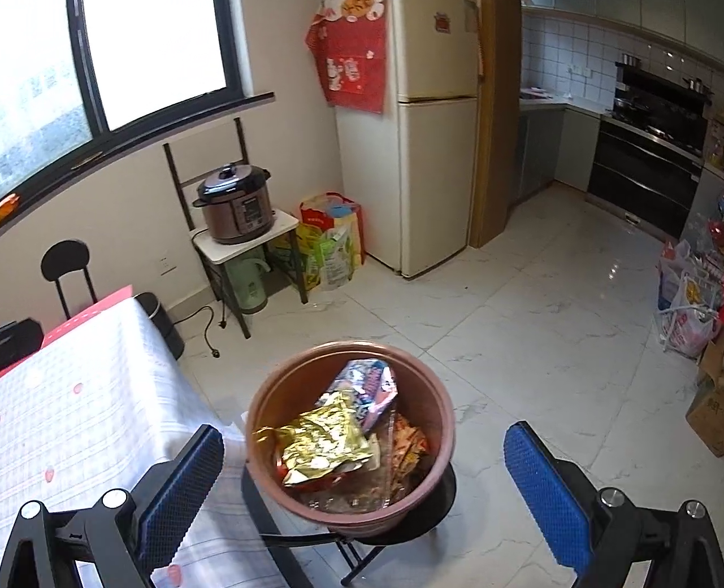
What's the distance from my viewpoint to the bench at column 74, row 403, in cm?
39.0 cm.
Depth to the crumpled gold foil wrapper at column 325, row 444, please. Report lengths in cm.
40.2 cm.
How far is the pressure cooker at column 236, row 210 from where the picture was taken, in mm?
1176 mm.
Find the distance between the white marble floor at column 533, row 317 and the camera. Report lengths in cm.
148.1 cm.
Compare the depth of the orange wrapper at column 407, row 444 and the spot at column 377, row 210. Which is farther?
The spot at column 377, row 210.
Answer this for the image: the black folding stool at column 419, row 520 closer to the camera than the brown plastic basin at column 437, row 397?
No.
